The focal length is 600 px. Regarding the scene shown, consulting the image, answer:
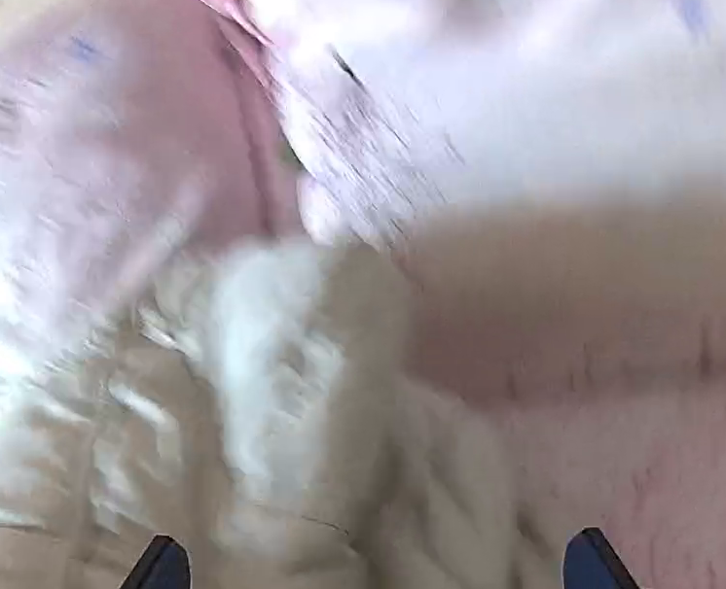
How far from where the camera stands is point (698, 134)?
236mm

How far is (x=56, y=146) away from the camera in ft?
1.330

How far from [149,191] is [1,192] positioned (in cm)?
15.8

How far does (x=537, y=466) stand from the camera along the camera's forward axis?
0.303m

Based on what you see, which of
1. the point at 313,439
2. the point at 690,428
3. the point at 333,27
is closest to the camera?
the point at 313,439

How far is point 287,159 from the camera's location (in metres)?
0.403

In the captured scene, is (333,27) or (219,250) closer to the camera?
(333,27)

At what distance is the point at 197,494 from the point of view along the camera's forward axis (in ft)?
0.589

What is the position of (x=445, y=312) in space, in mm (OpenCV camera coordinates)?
(47, 10, 342)

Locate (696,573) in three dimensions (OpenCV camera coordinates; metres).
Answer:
(0.145, 0.116, 0.209)

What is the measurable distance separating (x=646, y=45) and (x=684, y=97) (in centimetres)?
2.9

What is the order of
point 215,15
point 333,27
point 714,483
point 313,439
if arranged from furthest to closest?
point 215,15 → point 333,27 → point 714,483 → point 313,439

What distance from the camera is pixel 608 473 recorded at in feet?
0.911

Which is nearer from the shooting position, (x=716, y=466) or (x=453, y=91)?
(x=716, y=466)

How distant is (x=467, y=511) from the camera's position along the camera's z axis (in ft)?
0.610

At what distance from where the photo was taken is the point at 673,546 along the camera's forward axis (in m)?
0.226

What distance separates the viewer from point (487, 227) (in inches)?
12.22

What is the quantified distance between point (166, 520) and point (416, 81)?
0.818 ft

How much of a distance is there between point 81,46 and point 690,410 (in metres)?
0.473

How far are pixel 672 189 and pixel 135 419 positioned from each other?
0.249 m

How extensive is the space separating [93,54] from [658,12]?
365 millimetres

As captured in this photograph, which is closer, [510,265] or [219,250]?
[510,265]

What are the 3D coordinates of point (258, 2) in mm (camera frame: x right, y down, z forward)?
(-68, -193, 356)
